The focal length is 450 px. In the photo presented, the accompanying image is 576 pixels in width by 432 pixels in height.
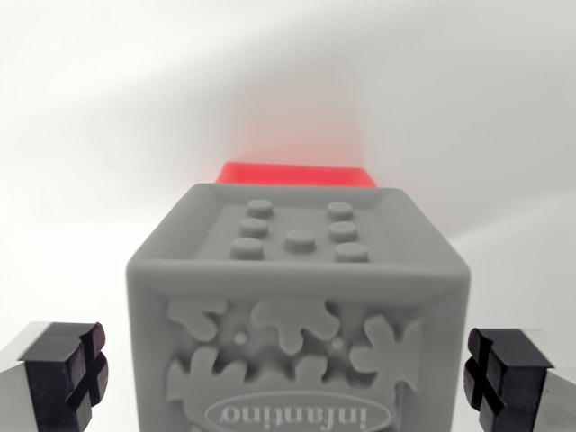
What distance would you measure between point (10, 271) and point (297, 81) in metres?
0.139

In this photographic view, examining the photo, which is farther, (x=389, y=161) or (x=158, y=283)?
(x=389, y=161)

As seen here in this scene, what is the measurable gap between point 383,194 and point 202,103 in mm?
82

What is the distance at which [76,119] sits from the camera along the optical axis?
0.556 feet

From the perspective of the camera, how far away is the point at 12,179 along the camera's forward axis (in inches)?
6.94

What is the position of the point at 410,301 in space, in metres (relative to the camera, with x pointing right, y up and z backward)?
(0.019, -0.013, -0.074)

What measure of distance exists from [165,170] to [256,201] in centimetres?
7.9

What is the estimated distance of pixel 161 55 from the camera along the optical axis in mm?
162

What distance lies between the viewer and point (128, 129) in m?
0.170

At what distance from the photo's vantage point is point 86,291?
190mm

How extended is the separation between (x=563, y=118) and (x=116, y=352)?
201mm

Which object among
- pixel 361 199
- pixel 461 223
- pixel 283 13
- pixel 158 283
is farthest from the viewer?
pixel 461 223

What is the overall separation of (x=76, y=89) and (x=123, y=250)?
0.063 m

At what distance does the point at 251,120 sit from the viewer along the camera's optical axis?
0.552 feet

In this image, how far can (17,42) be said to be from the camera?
162 mm

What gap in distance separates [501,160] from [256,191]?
10.4cm

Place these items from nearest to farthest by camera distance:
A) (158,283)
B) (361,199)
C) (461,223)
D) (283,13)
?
(158,283)
(361,199)
(283,13)
(461,223)

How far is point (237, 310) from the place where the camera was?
7.5 centimetres

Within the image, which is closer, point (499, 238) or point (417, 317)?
point (417, 317)

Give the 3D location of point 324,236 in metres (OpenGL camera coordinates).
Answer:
(0.006, -0.004, -0.093)

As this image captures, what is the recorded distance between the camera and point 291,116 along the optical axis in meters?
0.168

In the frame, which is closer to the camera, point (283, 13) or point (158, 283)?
point (158, 283)

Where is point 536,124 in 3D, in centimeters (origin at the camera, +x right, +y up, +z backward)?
(8.8, 3.4, -16.7)
